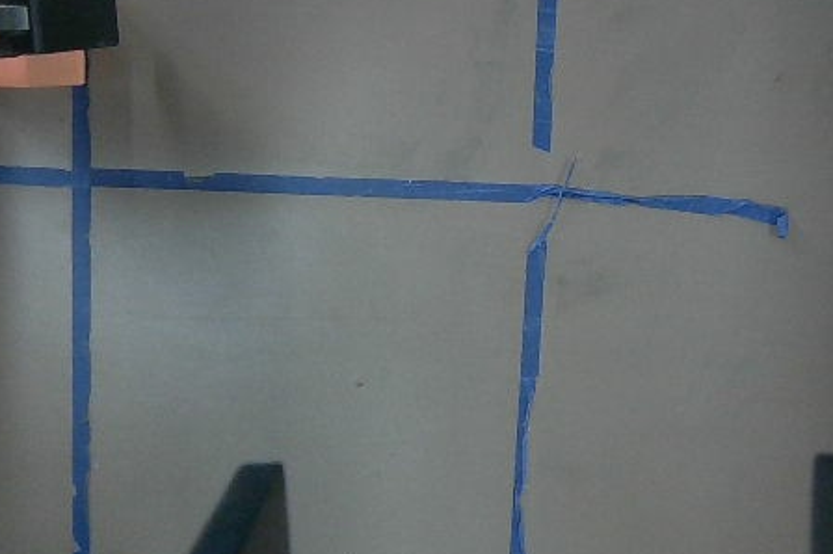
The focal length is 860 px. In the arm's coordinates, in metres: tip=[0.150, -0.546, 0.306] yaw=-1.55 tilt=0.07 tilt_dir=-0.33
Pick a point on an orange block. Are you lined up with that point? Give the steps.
Orange block: pixel (32, 71)
Going straight down, the gripper lands at: (494, 255)
Gap right in the image ~ -0.213 m
Gap up in the image ~ 0.099 m
Image right, in the arm's axes = (cos(yaw), sin(yaw)) = (cos(-1.55), sin(-1.55)) = (0.021, -1.000)
Image up, in the arm's axes = (-sin(yaw), cos(yaw)) = (1.000, 0.021)
Move = gap right * image right + gap up * image up = -0.213 * (0.021, -1.000) + 0.099 * (1.000, 0.021) = (0.095, 0.215) m
New position = tip + move = (0.150, -0.546) + (0.095, 0.215) = (0.245, -0.331) m
Length of the move = sqrt(0.095**2 + 0.215**2) = 0.235 m
Lined up (within 0.02 m)? 0.235 >= 0.02, so no
